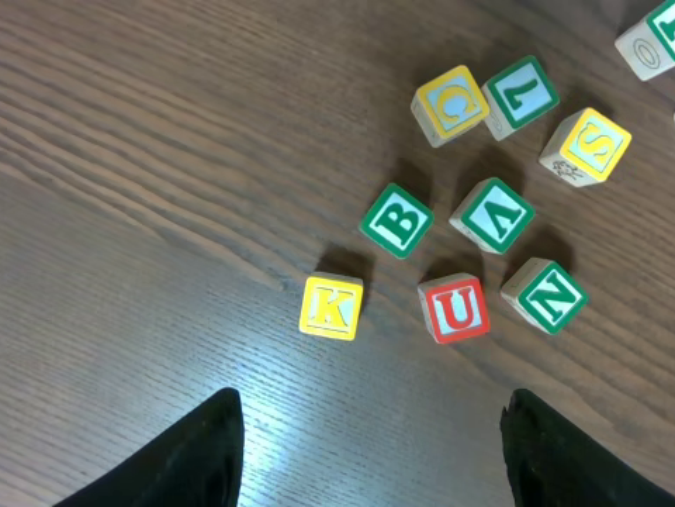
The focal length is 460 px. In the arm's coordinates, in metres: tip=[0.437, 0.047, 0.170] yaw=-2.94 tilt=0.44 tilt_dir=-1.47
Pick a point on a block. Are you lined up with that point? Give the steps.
Block: at (494, 216)
Spot straight below the gripper: (355, 312)
Gap right in the picture ≈ 0.073 m
Gap up in the picture ≈ 0.050 m
Picture right, in the arm's axes = (cos(yaw), sin(yaw)) = (cos(-2.94), sin(-2.94)) = (-0.980, -0.200)
Picture up, in the arm's axes = (-sin(yaw), cos(yaw)) = (0.200, -0.980)
Move = gap right * picture right + gap up * picture up = 0.073 * (-0.980, -0.200) + 0.050 * (0.200, -0.980) = (-0.062, -0.064) m
Target = tip + move = (0.437, 0.047) + (-0.062, -0.064) = (0.375, -0.017) m
Length of the move = sqrt((-0.062)^2 + (-0.064)^2) = 0.089 m
Lined up (within 0.02 m)? 0.089 >= 0.02, so no
